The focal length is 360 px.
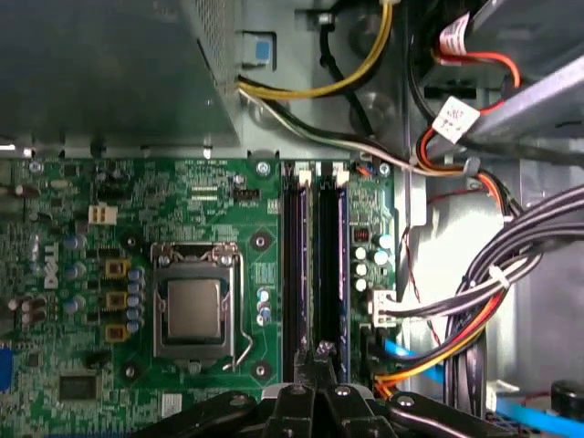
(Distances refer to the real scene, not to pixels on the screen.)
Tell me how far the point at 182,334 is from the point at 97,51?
0.149 m

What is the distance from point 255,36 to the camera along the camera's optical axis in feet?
0.750

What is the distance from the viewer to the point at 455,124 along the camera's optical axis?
0.485 feet

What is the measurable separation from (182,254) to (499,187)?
0.581 ft

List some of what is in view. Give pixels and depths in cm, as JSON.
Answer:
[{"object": "green board", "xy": [227, 192], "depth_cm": 21.4}, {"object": "black slot rails", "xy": [318, 265], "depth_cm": 21.0}]

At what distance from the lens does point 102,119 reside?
6.74 inches

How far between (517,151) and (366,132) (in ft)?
0.298

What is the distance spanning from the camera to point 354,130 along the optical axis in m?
0.228

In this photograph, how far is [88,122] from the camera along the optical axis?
0.176 meters

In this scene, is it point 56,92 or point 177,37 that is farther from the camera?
point 56,92

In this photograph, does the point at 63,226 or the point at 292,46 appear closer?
the point at 63,226

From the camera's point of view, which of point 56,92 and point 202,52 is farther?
point 56,92

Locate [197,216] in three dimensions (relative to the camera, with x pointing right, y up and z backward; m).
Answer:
(-0.055, 0.004, -0.212)

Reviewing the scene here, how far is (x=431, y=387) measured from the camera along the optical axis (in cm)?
22.5

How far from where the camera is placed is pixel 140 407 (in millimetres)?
206

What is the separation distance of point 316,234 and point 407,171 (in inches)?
2.79

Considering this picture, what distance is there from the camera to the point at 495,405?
177mm

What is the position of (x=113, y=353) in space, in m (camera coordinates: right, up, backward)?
(-0.102, -0.075, -0.207)
